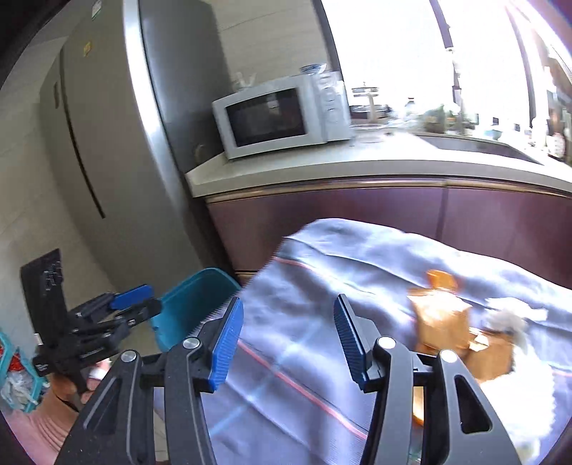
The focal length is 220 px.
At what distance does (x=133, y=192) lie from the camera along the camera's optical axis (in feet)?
1.959

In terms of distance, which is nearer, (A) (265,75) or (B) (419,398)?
(B) (419,398)

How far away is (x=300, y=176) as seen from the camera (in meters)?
0.557

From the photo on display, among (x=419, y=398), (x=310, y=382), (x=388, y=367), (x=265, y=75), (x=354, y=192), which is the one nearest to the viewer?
(x=388, y=367)

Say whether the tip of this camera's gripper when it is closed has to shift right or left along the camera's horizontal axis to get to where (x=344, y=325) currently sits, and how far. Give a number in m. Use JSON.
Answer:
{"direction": "right", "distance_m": 0.026}

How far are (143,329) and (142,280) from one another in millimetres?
586

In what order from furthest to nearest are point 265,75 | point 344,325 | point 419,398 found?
1. point 265,75
2. point 419,398
3. point 344,325

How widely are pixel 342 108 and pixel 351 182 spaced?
0.953 ft

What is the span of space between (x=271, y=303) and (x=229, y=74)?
115.4 cm

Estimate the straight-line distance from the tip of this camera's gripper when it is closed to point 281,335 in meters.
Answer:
0.145

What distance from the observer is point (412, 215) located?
541mm

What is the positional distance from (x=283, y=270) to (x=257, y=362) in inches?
6.16

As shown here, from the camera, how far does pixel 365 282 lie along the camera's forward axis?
28.7 cm

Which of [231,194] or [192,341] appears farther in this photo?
[231,194]

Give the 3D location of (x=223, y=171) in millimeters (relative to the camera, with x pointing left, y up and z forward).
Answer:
(220, 261, 698)

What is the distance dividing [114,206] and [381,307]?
934 millimetres

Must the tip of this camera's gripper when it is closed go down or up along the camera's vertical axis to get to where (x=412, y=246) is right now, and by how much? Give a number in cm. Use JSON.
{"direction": "up", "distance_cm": 3.8}

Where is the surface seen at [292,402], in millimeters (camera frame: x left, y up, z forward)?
(-5, -159, 185)

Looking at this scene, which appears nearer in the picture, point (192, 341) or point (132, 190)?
point (192, 341)

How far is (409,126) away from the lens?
0.781 metres

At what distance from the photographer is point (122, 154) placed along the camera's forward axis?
1.676 feet

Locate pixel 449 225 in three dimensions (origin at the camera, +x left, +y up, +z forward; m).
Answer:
(-0.486, 0.064, 0.525)

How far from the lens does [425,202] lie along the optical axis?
1.673 feet

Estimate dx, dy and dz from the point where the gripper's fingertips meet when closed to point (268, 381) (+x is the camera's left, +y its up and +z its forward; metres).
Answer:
(0.022, -0.111, 0.080)

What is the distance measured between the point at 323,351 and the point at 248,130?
74.5 cm

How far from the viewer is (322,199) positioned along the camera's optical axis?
0.582 metres

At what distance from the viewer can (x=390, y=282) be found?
27.7cm
